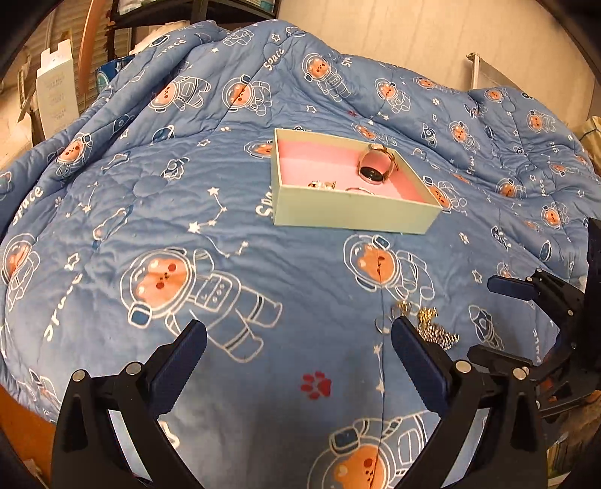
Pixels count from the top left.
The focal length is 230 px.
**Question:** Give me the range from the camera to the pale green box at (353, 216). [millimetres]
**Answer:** 234 mm

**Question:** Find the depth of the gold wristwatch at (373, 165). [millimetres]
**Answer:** 343 mm

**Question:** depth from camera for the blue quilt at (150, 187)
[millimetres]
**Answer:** 236 mm

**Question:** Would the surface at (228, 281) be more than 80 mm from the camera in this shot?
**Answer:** yep

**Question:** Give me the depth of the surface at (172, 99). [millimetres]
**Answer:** 289 mm

